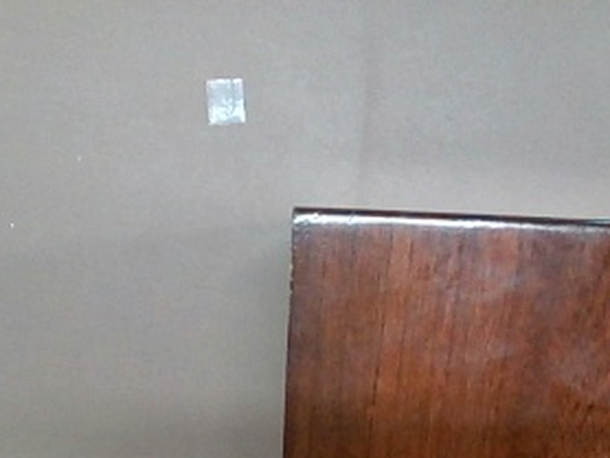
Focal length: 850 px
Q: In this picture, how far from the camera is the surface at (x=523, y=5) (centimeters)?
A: Around 56.7 cm.
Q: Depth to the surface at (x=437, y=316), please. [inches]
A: The surface at (x=437, y=316) sits about 14.0 in away.
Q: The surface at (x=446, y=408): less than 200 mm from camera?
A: No
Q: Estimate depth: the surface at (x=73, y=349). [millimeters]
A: 573 mm from the camera.
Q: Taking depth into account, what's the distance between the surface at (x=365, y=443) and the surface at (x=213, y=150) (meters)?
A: Best guess: 0.273 m.
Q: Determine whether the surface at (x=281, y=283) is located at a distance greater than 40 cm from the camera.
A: Yes
